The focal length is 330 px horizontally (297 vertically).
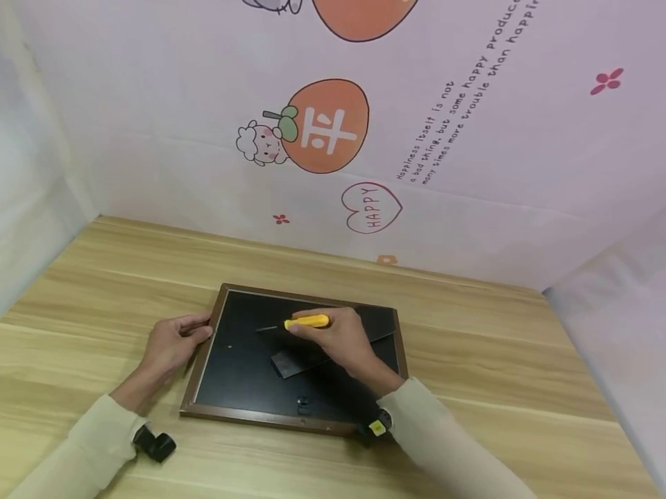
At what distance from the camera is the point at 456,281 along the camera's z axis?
76.1 centimetres

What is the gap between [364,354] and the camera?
0.428 metres

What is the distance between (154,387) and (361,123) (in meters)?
0.484

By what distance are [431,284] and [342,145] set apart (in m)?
0.388

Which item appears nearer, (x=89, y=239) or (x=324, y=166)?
(x=324, y=166)

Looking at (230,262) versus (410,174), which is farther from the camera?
(230,262)

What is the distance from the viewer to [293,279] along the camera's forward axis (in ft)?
2.049

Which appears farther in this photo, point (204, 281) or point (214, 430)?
point (204, 281)

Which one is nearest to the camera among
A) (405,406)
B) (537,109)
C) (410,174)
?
(405,406)

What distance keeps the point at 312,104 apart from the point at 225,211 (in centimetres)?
29.6

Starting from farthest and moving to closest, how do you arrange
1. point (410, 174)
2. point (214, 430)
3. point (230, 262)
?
point (230, 262) > point (410, 174) > point (214, 430)

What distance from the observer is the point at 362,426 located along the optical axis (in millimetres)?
412

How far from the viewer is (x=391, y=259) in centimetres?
74.8

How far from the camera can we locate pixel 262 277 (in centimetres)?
61.1

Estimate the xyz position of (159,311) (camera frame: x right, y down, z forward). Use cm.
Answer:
(-30.0, 11.9, 53.7)

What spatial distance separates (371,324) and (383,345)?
0.043 metres

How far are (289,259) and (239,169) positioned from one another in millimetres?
229

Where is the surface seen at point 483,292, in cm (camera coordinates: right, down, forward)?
(31.9, 10.3, 75.9)

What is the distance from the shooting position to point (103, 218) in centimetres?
64.4

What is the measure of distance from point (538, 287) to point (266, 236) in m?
0.624

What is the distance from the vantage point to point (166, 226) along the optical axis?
2.195ft

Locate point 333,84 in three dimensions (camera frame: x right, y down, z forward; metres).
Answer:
(0.000, -0.242, 0.438)

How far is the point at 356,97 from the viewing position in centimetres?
45.2
